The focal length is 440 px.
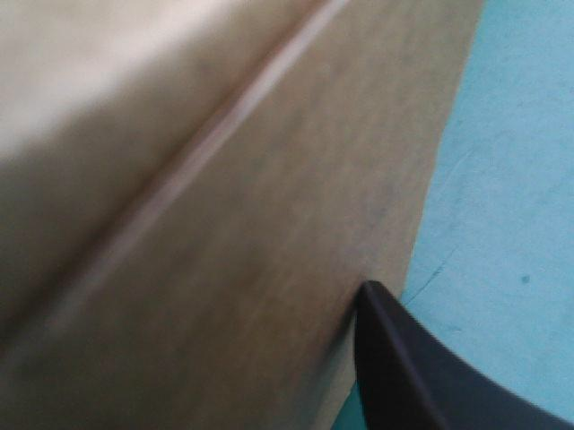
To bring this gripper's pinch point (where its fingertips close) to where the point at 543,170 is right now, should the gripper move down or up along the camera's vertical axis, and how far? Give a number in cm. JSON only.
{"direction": "up", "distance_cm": 4.3}

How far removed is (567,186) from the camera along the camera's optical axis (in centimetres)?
20.9

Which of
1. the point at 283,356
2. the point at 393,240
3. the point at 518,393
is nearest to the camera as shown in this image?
the point at 283,356

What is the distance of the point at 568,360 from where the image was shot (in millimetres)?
181

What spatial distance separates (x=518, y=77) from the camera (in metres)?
0.237

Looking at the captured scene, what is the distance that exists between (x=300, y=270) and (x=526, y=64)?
0.737ft

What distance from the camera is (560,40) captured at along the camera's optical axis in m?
0.239

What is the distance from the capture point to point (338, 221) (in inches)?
3.07

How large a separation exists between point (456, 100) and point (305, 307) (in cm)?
19.5

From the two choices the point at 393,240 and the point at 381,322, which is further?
the point at 393,240

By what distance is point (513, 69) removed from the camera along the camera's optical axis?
0.784 ft

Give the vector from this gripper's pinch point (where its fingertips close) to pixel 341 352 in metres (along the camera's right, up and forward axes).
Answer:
(0.015, -0.014, 0.007)

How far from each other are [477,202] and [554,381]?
81 mm

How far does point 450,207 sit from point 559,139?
0.063m

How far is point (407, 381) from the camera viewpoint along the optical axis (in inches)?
2.95

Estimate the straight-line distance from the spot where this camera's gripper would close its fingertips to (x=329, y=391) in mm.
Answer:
34

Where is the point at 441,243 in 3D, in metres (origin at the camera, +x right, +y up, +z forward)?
(0.074, -0.023, 0.211)

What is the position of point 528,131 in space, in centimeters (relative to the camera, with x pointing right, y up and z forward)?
(12.1, 3.2, 22.4)

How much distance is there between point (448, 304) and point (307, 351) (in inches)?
5.00

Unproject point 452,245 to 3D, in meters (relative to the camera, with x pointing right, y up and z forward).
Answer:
(0.078, -0.024, 0.210)

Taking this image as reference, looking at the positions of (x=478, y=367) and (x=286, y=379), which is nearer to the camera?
(x=286, y=379)

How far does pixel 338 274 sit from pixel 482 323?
132 mm

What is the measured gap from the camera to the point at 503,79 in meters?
0.238

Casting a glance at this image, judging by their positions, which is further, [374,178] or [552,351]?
[552,351]

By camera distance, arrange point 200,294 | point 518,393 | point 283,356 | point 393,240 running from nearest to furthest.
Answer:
1. point 200,294
2. point 283,356
3. point 393,240
4. point 518,393

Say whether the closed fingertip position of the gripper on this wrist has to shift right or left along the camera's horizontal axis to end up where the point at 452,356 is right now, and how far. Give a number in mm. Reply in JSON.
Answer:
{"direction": "right", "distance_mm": 29}

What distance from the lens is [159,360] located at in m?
0.047
